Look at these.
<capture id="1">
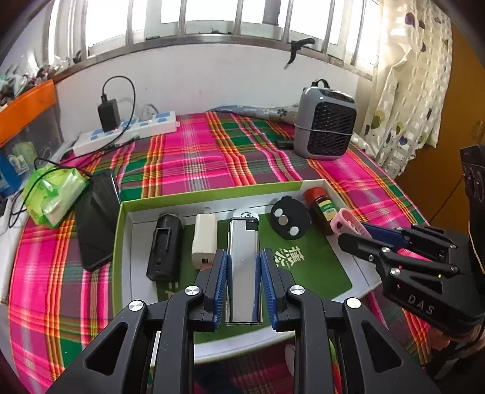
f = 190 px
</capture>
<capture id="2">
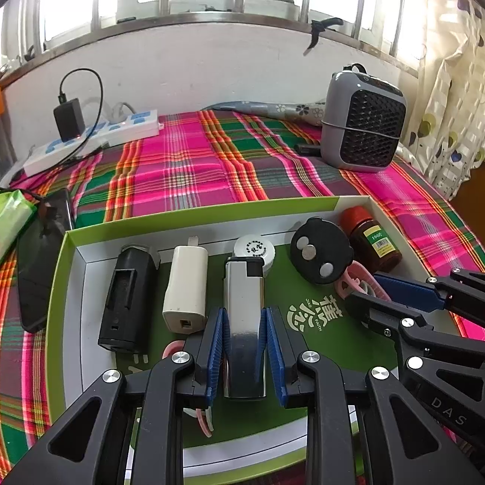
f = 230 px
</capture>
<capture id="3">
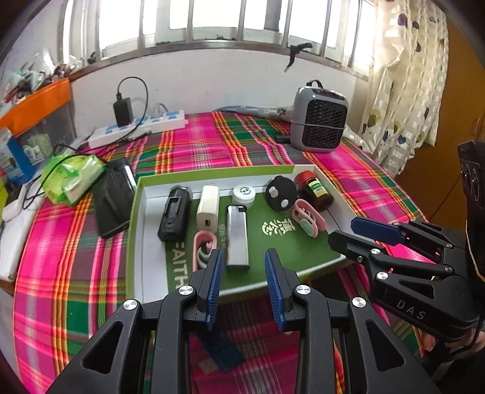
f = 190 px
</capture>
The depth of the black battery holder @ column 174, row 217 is 0.178 metres.
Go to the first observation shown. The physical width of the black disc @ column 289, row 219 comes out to 0.042 metres.
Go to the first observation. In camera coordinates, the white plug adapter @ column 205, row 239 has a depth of 0.146 metres.
